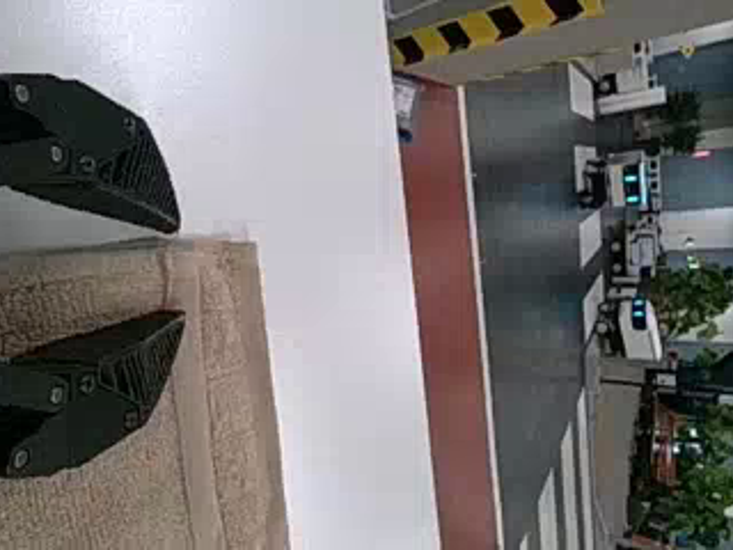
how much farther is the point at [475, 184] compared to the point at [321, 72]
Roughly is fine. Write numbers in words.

two hundred seventy-two centimetres

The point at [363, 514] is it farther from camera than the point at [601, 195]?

no

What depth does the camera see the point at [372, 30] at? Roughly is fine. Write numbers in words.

thirty-four centimetres

